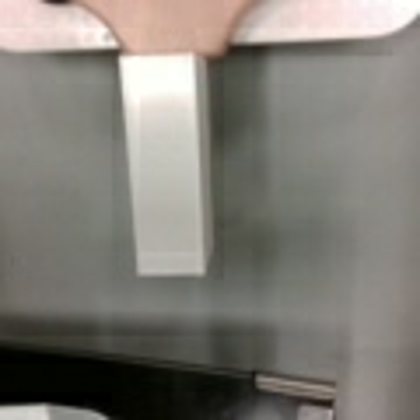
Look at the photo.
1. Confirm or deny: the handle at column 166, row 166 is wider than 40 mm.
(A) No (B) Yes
(A)
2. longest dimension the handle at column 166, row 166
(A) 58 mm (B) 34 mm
(A)
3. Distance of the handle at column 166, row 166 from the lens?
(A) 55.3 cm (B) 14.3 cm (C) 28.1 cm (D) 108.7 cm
(B)
